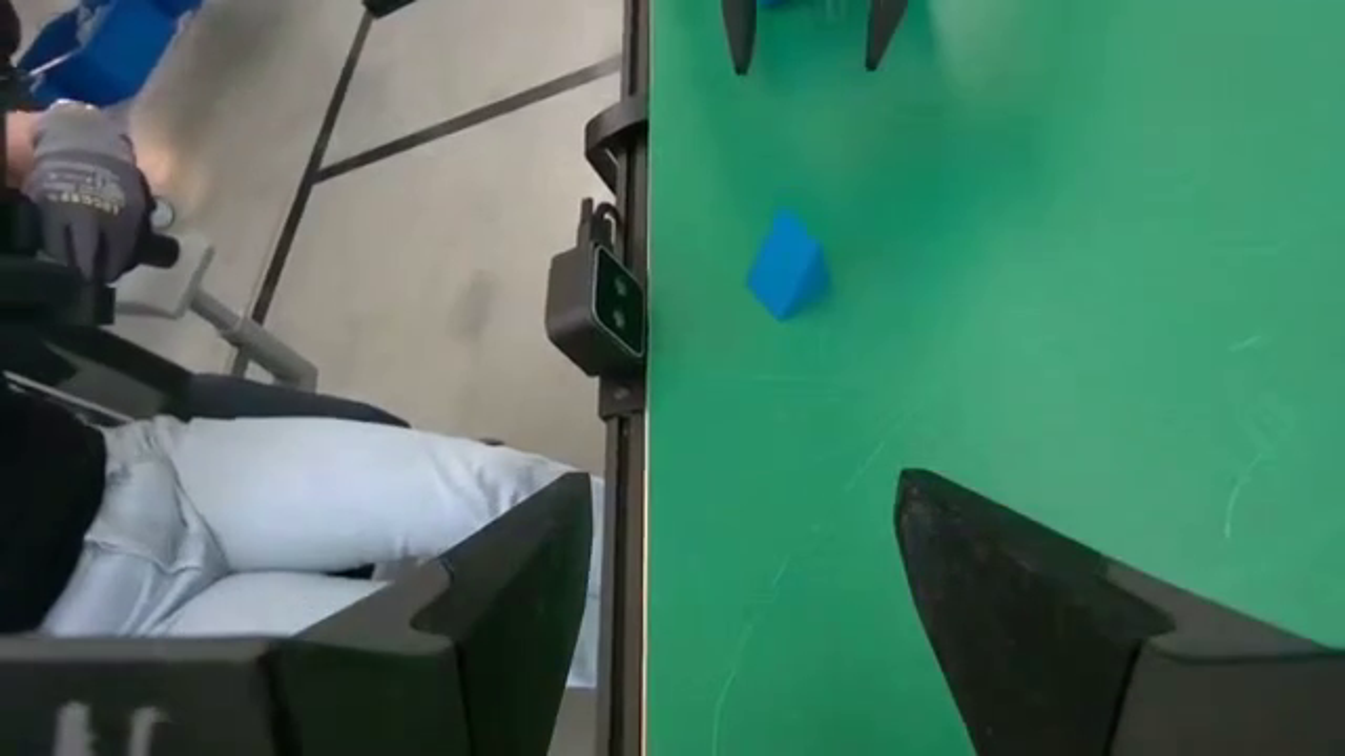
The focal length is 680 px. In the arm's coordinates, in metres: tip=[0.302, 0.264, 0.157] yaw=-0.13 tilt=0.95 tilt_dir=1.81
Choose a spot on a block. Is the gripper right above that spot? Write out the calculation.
Block: at (784, 265)
Spot straight below the gripper: (909, 632)
Error right in the image ≈ -0.027 m
Error up in the image ≈ 0.157 m
Image right, in the arm's axes = (cos(yaw), sin(yaw)) = (cos(-0.13), sin(-0.13)) = (0.992, -0.130)
Image up, in the arm's axes = (-sin(yaw), cos(yaw)) = (0.130, 0.992)
Move = error right × image right + error up × image up = -0.027 × (0.992, -0.130) + 0.157 × (0.130, 0.992) = (-0.006, 0.159) m
New position = tip + move = (0.302, 0.264) + (-0.006, 0.159) = (0.296, 0.423) m
Distance to move = √((-0.006)² + 0.159²) = 0.159 m
Lined up (within 0.02 m)? 0.159 ≥ 0.02, so no
